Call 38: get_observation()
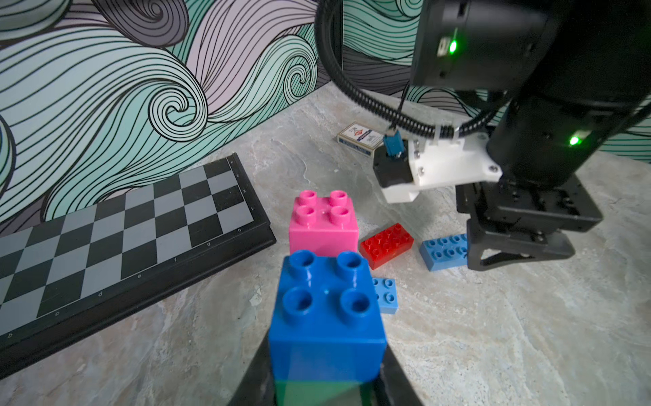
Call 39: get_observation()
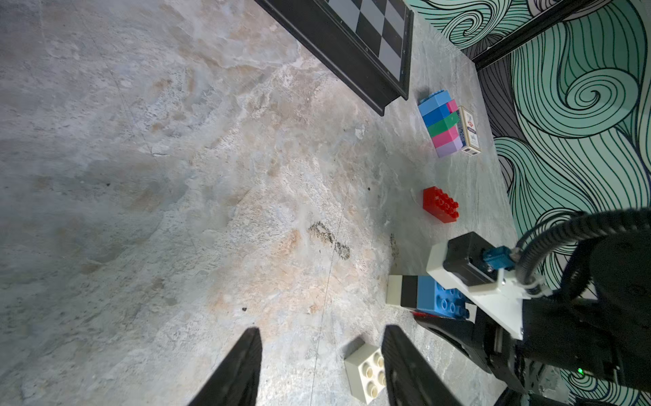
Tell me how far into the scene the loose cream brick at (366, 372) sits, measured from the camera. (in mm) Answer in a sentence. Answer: That's 199 millimeters.
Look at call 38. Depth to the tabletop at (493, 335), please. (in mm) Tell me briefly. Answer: Looks like 239 millimeters.
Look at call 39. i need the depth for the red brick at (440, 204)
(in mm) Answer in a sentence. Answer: The red brick at (440, 204) sits about 345 millimeters away.
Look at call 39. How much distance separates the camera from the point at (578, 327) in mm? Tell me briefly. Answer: Roughly 186 millimeters.
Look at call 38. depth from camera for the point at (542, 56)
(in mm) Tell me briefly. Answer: Close to 121 millimeters.
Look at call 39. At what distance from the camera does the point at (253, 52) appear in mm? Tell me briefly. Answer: Roughly 222 millimeters from the viewpoint.
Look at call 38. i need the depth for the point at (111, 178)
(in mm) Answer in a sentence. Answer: Its depth is about 410 millimeters.
